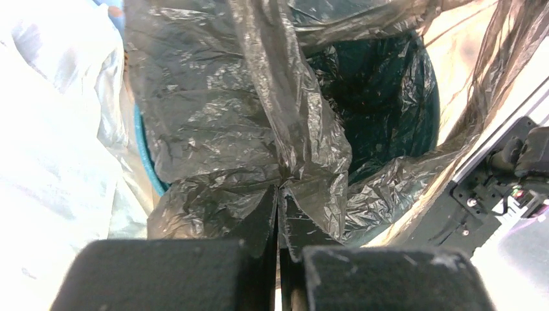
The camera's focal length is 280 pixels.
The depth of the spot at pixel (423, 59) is two hundred twenty-three millimetres.
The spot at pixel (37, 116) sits three hundred thirteen millimetres from the camera.
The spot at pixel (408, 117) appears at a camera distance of two hundred forty millimetres.
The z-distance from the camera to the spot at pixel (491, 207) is four hundred seventy-nine millimetres.
